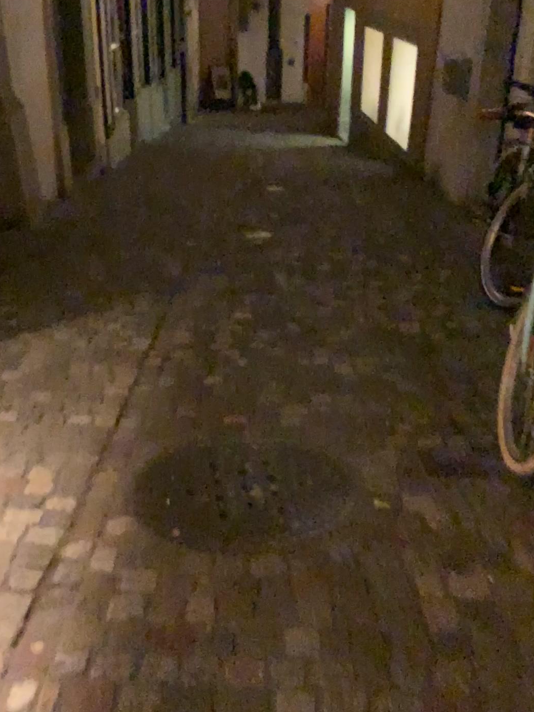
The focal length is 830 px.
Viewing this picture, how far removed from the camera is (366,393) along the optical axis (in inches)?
126

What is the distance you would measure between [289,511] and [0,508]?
0.84 m

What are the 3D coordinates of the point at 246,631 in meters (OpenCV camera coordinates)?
(-0.05, 0.64, 1.90)

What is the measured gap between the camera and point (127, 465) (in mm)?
2663

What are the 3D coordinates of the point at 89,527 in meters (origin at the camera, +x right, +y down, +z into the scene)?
(-0.50, 0.48, 2.30)

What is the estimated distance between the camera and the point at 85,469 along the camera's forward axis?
262cm

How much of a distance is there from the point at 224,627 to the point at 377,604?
0.37 m

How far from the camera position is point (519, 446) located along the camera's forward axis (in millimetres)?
2731

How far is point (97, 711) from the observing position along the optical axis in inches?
65.9

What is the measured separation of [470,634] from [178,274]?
3.20 m

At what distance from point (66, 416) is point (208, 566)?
1076 millimetres

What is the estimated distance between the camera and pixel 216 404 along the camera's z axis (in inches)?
123

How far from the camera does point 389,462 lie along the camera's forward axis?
269cm

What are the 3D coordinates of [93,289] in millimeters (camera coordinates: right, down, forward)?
(-943, -362, 4448)

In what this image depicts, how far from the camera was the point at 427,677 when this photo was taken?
1.76 metres

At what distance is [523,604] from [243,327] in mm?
2187

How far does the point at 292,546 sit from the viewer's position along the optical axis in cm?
223
